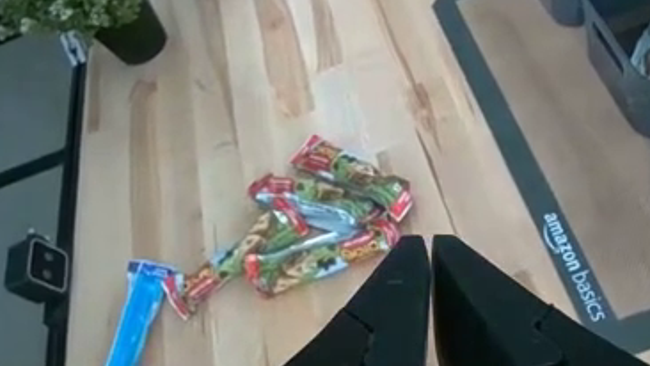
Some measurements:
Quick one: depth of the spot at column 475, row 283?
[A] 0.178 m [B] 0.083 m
B
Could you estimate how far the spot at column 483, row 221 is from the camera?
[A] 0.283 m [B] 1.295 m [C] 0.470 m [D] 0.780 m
C
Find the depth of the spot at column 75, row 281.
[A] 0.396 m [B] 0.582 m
B
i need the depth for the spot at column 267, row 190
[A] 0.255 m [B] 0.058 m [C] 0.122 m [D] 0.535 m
D
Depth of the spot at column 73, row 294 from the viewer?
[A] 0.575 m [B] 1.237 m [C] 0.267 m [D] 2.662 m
A
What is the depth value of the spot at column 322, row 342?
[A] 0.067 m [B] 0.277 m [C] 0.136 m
A
